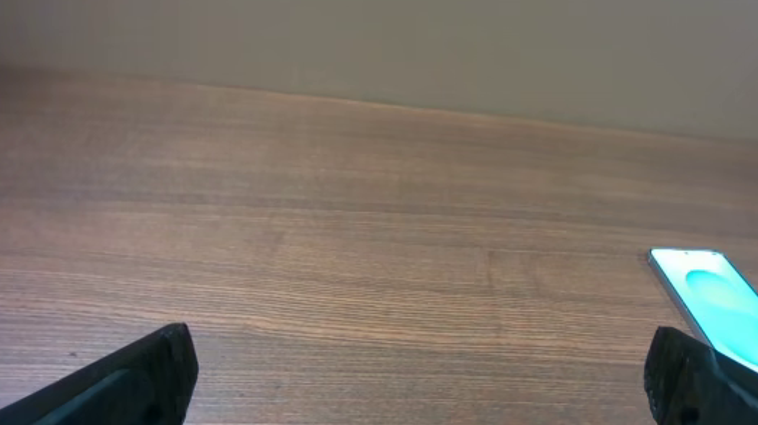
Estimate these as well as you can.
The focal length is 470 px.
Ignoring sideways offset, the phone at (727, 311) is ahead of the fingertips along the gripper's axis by 194mm.
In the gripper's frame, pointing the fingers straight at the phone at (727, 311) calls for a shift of 219mm right and 161mm down.
